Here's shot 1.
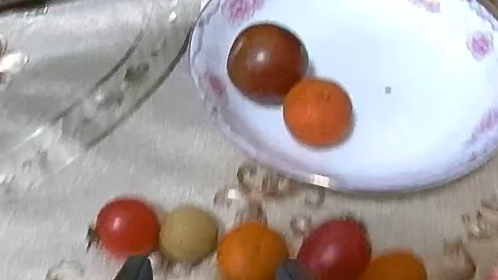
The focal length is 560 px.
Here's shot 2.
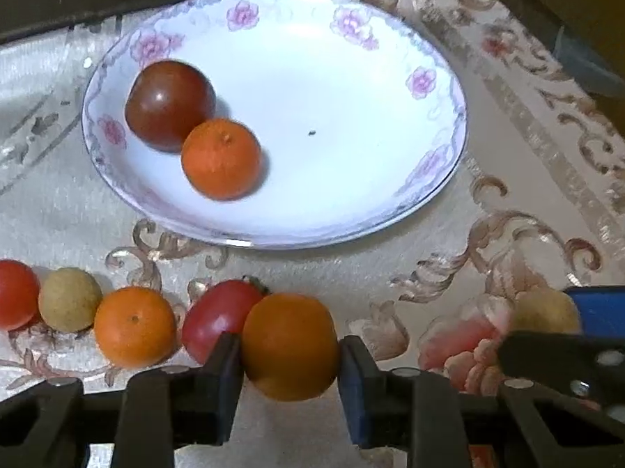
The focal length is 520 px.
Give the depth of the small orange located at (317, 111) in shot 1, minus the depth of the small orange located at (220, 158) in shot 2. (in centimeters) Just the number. 5.0
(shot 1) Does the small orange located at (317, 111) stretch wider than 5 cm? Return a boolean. False
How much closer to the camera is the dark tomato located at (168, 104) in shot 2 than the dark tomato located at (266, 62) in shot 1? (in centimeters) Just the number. 5.5
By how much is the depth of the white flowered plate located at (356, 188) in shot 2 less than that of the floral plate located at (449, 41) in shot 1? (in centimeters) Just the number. 7.6
